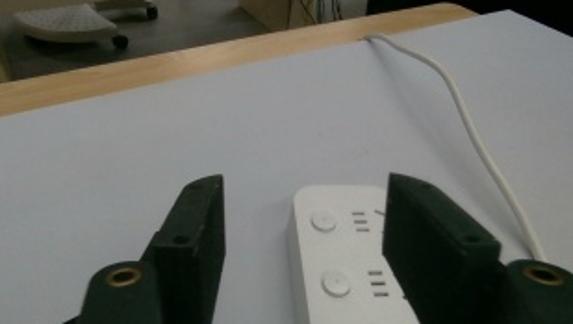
The camera sees the spot at (536, 102) at a depth of 431mm.
The depth of the spot at (38, 321) is 204mm.
Of the two, the spot at (362, 69) and the spot at (377, 121), the farther is the spot at (362, 69).
Measured from the camera, the spot at (427, 150) sits behind the spot at (501, 217) by 54mm.
From the lens, the spot at (8, 191) is about 272mm away.
